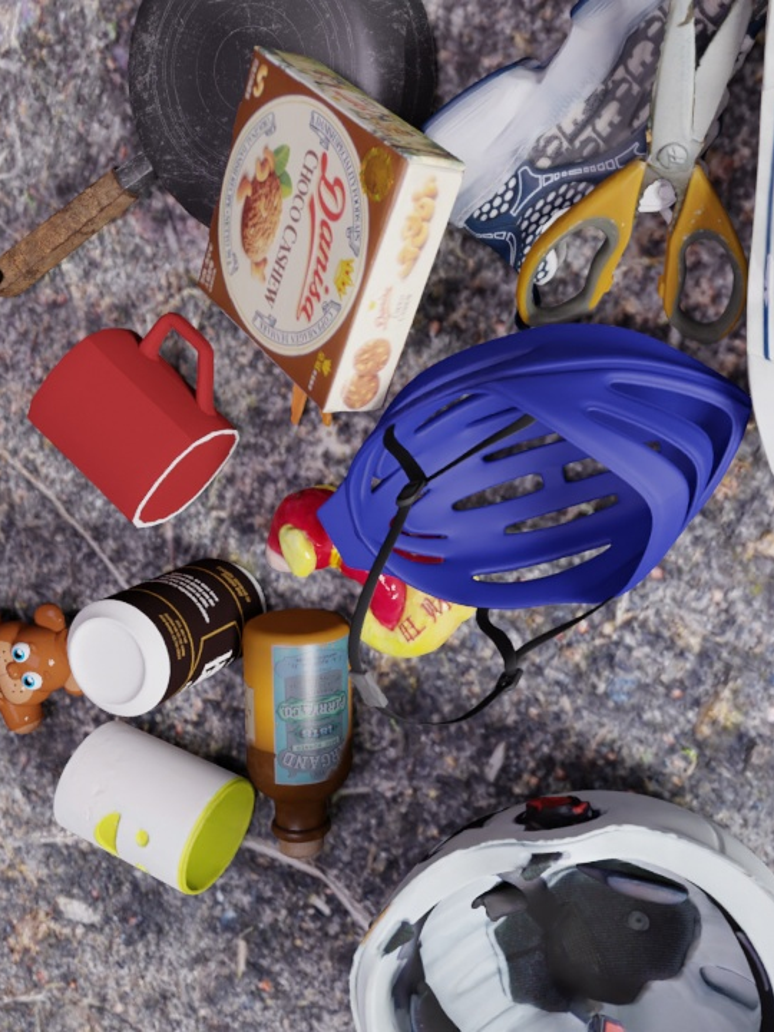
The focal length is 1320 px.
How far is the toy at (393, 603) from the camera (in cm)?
80.6
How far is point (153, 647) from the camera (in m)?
0.789
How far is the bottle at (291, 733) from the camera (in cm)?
84.6
